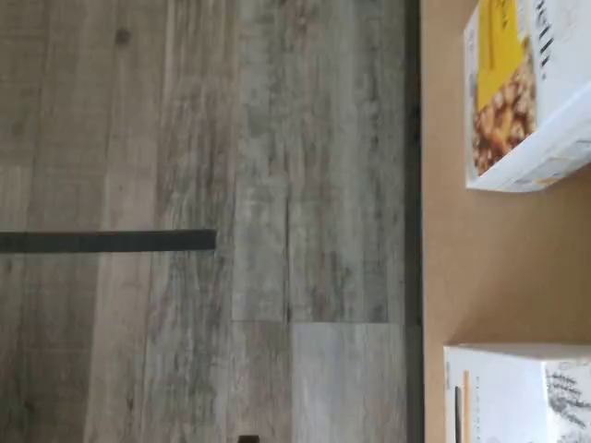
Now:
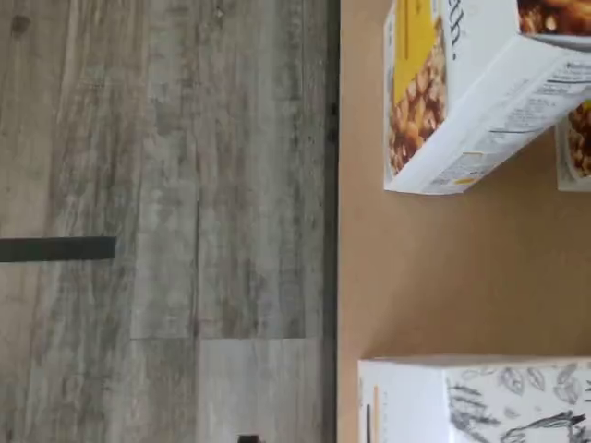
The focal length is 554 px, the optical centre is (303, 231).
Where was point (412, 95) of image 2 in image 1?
[498, 104]
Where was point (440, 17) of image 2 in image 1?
[528, 37]
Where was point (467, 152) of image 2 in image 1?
[553, 158]
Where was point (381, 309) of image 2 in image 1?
[464, 299]
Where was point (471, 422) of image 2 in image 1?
[567, 406]
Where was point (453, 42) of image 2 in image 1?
[543, 63]
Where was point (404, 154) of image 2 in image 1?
[490, 157]
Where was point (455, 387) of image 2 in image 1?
[553, 376]
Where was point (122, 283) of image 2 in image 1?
[222, 272]
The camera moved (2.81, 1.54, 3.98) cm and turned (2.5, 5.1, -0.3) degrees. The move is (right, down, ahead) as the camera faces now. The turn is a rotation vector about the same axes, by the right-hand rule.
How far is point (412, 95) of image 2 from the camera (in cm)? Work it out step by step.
Match in image 1: (498, 104)
Lens distortion: small
With the camera's turn undone = (498, 104) rotated by (-2.5, -5.1, 0.3) degrees = (443, 133)
Parallax in y = 133 - 95 = 38 px
Pixels from centre = 133 - 231 = -98 px
Depth = (focal length · move down - pixels from centre · move ahead) / parallax = (554 · 1.54 - (-98) · 3.98) / 38 = (853.16 - (-390.04)) / 38 = 1243.2 / 38 = 32.7 cm
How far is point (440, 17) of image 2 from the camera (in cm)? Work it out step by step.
Match in image 1: (528, 37)
Lens distortion: small
With the camera's turn undone = (528, 37) rotated by (-2.5, -5.1, 0.3) degrees = (471, 70)
Parallax in y = 70 - 17 = 53 px
Pixels from centre = 70 - 231 = -161 px
Depth = (focal length · move down - pixels from centre · move ahead) / parallax = (554 · 1.54 - (-161) · 3.98) / 53 = (853.16 - (-640.78)) / 53 = 1493.94 / 53 = 28.2 cm
